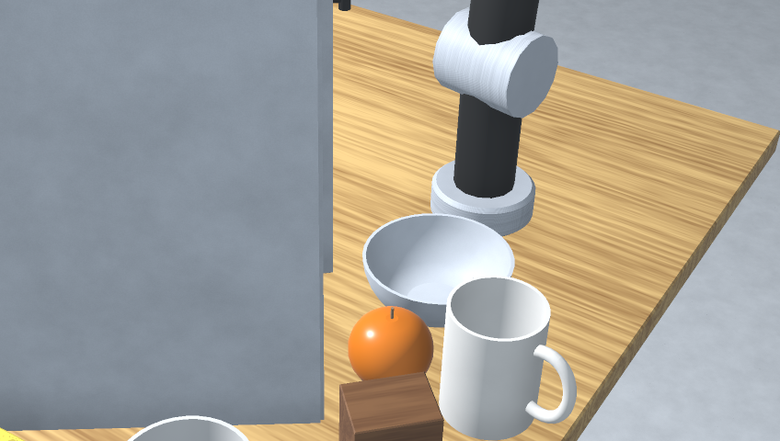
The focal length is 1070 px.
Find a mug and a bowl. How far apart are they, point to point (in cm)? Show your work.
Mug: pixel (498, 368), depth ≈ 77.5 cm
Bowl: pixel (431, 261), depth ≈ 98.0 cm
Difference in the image plane ≈ 8.1 cm
Depth difference = 98.0 − 77.5 = 20.5 cm
Distance = √(difference in the image plane² + depth difference²) = √(8.1² + 20.5²) = 22.0 cm
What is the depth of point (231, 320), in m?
0.763
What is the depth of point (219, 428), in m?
0.693
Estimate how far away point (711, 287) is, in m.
2.419
